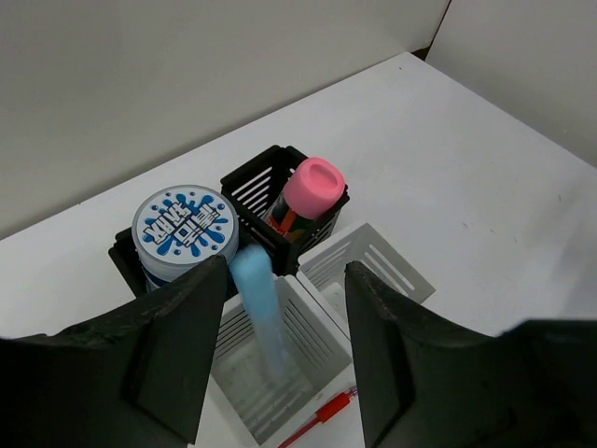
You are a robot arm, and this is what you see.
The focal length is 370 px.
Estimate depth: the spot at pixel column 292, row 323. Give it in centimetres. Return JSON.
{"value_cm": 28.0}

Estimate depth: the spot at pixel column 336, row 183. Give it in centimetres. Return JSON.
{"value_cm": 28.6}

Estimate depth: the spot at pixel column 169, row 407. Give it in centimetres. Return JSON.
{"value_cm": 9.1}

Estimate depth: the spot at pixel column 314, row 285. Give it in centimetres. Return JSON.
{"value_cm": 33.9}

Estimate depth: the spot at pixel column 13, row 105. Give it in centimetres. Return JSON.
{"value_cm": 28.2}

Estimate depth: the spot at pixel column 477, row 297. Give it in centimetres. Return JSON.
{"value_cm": 39.6}

